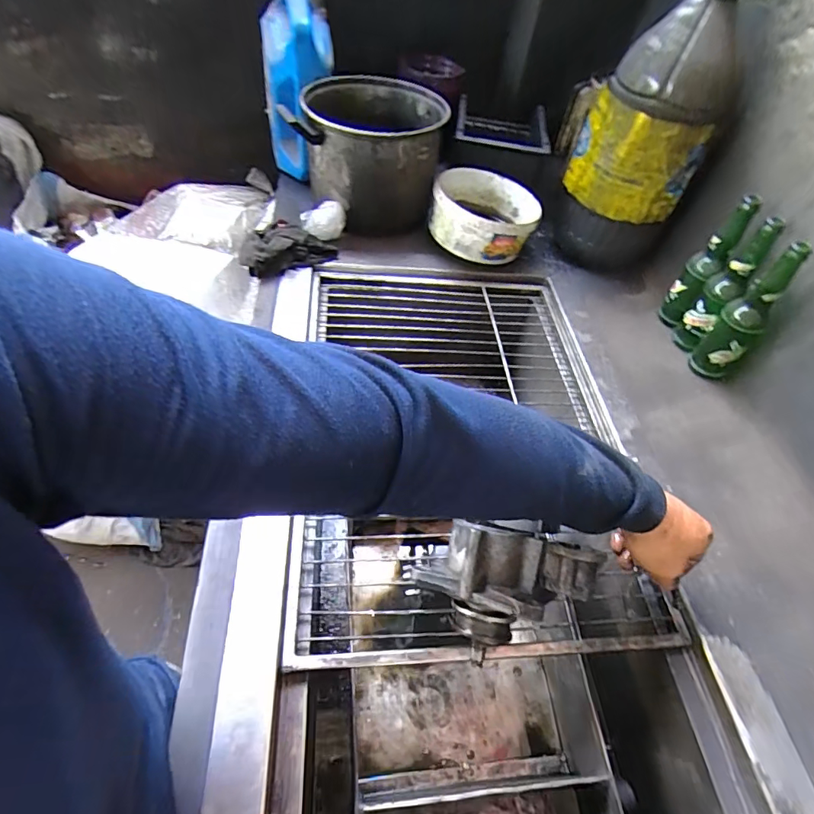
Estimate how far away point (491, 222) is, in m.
0.828
